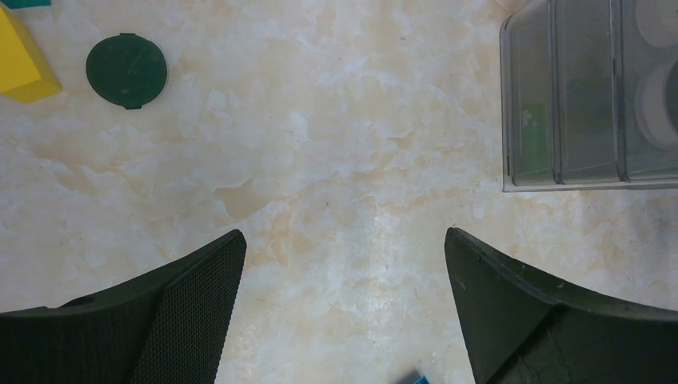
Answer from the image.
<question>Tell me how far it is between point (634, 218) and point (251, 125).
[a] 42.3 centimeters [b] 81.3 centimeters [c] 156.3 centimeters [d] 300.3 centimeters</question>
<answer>[a]</answer>
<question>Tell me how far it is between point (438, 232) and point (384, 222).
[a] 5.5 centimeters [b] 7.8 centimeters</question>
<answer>[a]</answer>
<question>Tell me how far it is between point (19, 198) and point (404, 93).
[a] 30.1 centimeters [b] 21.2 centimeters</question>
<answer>[a]</answer>
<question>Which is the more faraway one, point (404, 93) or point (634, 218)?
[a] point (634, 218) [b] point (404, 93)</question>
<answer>[a]</answer>
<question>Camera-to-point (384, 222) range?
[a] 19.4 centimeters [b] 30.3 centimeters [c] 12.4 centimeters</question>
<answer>[b]</answer>
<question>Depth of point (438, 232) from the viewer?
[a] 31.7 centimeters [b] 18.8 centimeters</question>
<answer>[a]</answer>
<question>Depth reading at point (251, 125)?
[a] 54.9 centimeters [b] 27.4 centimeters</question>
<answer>[b]</answer>
